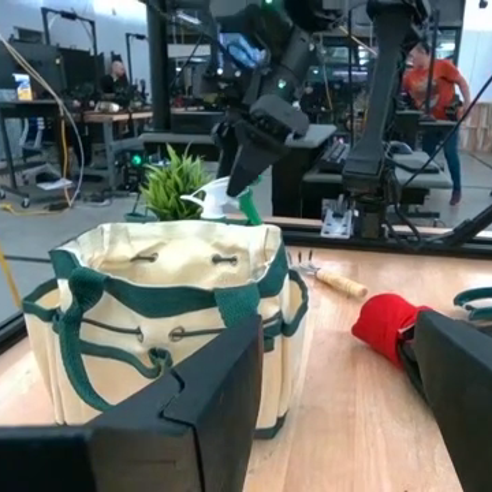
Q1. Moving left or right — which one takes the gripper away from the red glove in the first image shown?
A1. Left.

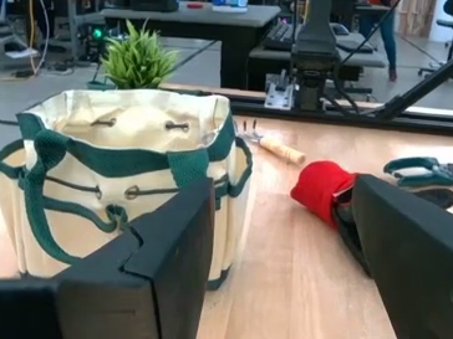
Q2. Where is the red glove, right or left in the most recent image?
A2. Right.

